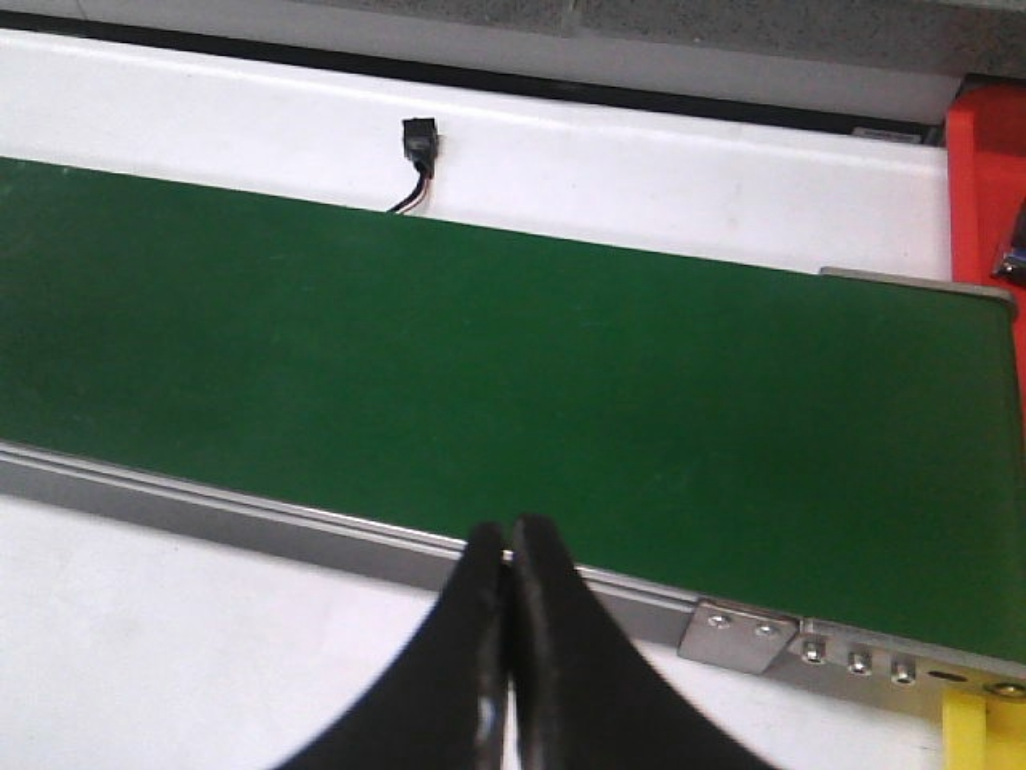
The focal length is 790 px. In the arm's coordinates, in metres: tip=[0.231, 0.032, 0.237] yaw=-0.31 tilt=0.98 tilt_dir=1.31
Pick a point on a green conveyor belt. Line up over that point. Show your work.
Green conveyor belt: pixel (778, 440)
Going straight down, the gripper lands at: (563, 768)
Error right in the picture ≈ 0.085 m
Error up in the picture ≈ 0.108 m
Picture right, in the arm's axes = (cos(yaw), sin(yaw)) = (cos(-0.31), sin(-0.31)) = (0.952, -0.305)
Picture up, in the arm's axes = (-sin(yaw), cos(yaw)) = (0.305, 0.952)
Move = error right × picture right + error up × picture up = 0.085 × (0.952, -0.305) + 0.108 × (0.305, 0.952) = (0.114, 0.077) m
Target = tip + move = (0.231, 0.032) + (0.114, 0.077) = (0.345, 0.109) m
Distance to move = √(0.114² + 0.077²) = 0.138 m
Lined up before moving (within 0.02 m)? 0.138 ≥ 0.02, so no
